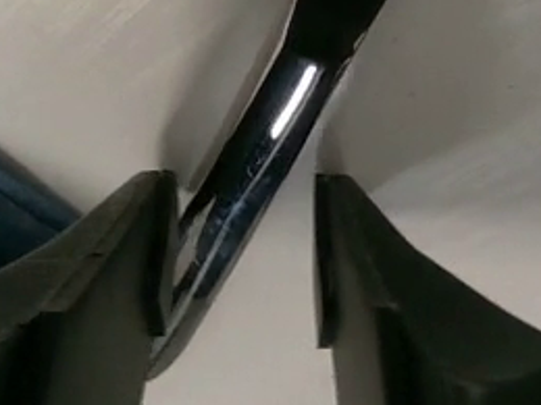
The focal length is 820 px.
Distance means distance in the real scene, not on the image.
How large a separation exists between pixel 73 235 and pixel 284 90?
0.138ft

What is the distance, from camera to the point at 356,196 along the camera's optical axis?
13.0 cm

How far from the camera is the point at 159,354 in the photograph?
188 mm

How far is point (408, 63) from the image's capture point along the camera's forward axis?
0.419 feet

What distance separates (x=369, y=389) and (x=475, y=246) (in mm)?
77

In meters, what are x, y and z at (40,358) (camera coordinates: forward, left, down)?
(0.079, 0.022, 0.014)

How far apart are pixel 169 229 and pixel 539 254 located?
0.224 ft

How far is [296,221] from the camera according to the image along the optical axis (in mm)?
157

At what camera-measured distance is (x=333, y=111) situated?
0.449 feet

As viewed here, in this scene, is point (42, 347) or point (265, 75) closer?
point (42, 347)

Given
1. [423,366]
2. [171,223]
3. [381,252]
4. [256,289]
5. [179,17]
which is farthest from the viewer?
[256,289]

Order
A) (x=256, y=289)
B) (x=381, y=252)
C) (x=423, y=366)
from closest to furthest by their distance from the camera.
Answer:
1. (x=423, y=366)
2. (x=381, y=252)
3. (x=256, y=289)

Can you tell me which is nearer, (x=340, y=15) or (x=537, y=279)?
(x=340, y=15)

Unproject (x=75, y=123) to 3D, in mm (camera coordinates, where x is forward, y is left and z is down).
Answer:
(148, 35, -14)

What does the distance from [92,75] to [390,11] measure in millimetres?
53

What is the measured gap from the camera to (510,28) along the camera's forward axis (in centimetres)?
12.0

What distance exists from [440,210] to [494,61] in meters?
0.034

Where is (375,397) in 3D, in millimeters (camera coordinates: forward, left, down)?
(79, -10, 18)

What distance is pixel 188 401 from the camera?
0.673 feet

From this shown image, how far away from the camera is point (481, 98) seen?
0.428 feet

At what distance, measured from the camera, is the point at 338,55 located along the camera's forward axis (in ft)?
0.417

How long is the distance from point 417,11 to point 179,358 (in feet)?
0.348
